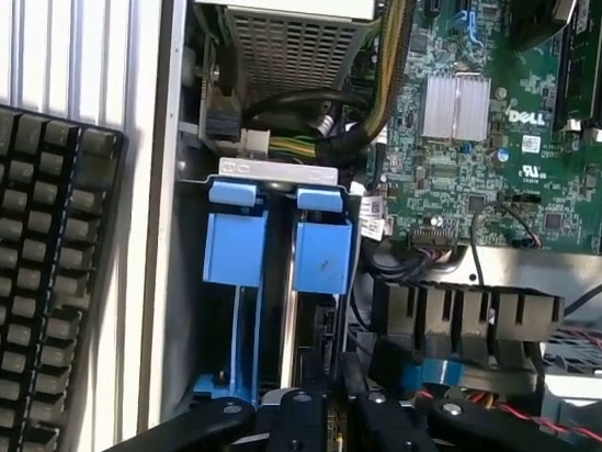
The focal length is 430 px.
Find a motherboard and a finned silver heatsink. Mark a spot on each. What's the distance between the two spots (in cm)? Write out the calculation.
Motherboard: pixel (519, 112), depth ≈ 30.5 cm
Finned silver heatsink: pixel (457, 101), depth ≈ 29.4 cm
Offset in the image plane ≈ 4.8 cm
Depth offset = 30.5 − 29.4 = 1.1 cm
Straight-line distance = √(offset in the image plane² + depth offset²) = √(4.8² + 1.1²) = 4.9 cm
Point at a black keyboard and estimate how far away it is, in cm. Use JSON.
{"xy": [33, 178], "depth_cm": 28.1}
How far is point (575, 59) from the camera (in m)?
0.292
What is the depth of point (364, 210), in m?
0.241
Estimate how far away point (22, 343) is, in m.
0.286
